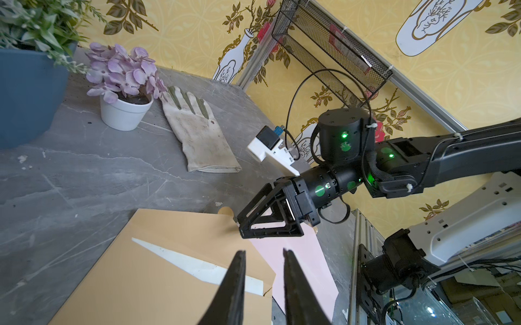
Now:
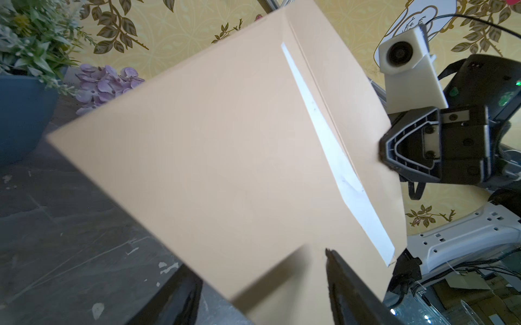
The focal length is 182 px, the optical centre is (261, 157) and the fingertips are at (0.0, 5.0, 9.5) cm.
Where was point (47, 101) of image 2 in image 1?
[58, 79]
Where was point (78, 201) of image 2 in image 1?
[91, 183]
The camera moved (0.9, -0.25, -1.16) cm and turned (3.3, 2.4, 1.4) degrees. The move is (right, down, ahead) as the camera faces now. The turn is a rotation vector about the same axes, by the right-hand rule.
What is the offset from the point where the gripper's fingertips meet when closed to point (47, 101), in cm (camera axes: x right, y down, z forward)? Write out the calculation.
In image 1: (58, 79)
Lens distortion: small
With the camera's turn undone = (58, 79) rotated by (-3.3, -2.4, -1.4) degrees = (43, 93)
Parallax in y = 93 - 101 = -8 px, too small to triangulate
Depth by eye ≈ 18.8 cm
Right of the camera ≈ -22.3 cm
Down from the camera ≈ -5.5 cm
Offset = (right, down, depth) - fingertips = (-22.3, -5.5, 18.8) - (0.0, 5.0, 9.5) = (-22.3, -10.5, 9.3) cm
Between the fingers? no
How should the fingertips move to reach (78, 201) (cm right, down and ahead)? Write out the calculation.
In image 1: (91, 183)
Lens distortion: small
With the camera's turn undone = (91, 183) rotated by (-3.3, -2.4, -1.4) degrees = (75, 200)
Parallax in x = 75 - 78 = -3 px, too small to triangulate
Depth by eye ≈ 22.2 cm
Right of the camera ≈ -22.5 cm
Down from the camera ≈ 5.0 cm
Offset = (right, down, depth) - fingertips = (-22.5, 5.0, 22.2) - (0.0, 5.0, 9.5) = (-22.5, 0.0, 12.7) cm
Between the fingers? no
